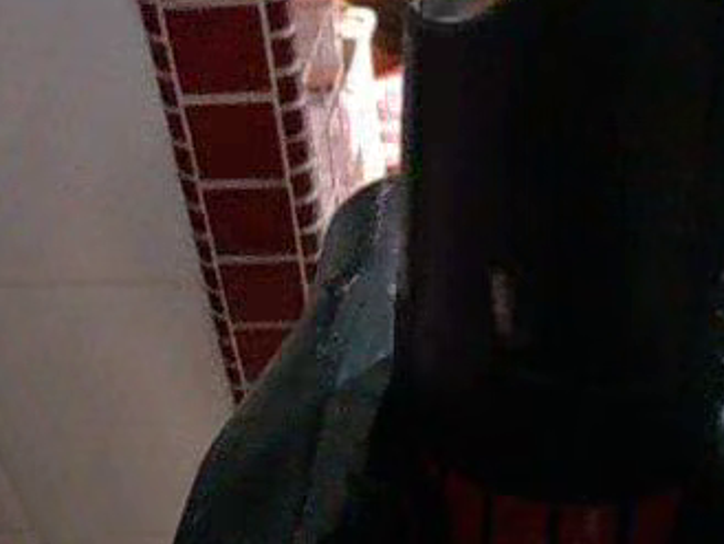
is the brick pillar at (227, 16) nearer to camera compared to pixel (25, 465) yes
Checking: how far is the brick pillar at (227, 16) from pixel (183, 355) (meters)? 0.236 meters or so.
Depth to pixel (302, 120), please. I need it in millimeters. I'd say 464 millimeters.
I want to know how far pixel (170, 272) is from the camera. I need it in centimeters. Estimated at 53.6 centimeters.
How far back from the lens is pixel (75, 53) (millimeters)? The depth is 449 millimeters.
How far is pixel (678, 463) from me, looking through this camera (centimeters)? About 5.9 centimeters from the camera.
